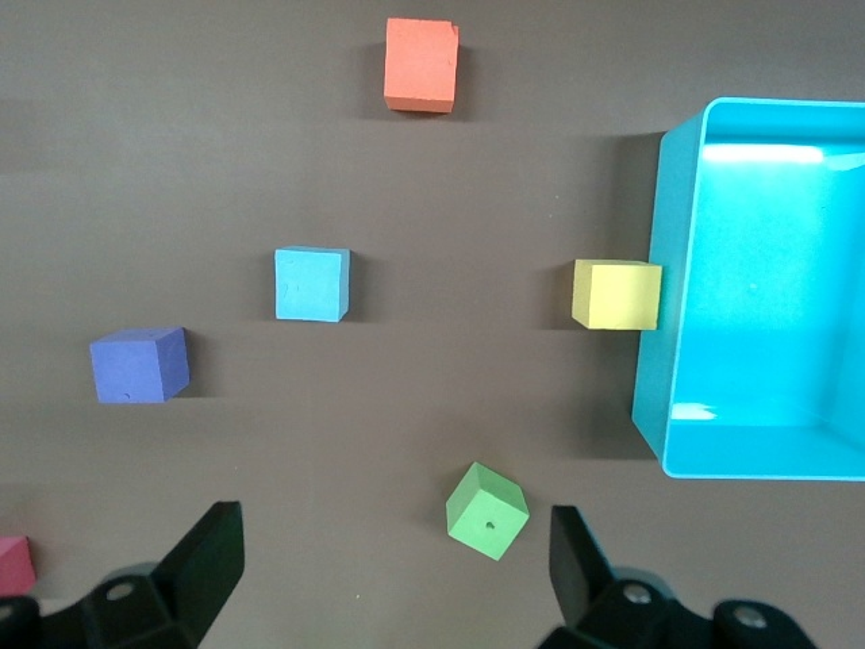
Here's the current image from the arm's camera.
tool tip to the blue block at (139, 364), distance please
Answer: roughly 420 mm
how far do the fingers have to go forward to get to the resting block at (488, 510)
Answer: The resting block at (488, 510): 340 mm.
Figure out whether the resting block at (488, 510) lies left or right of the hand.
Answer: right
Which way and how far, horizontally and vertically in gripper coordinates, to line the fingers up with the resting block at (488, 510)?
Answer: Move the gripper 66 mm right and 164 mm down.
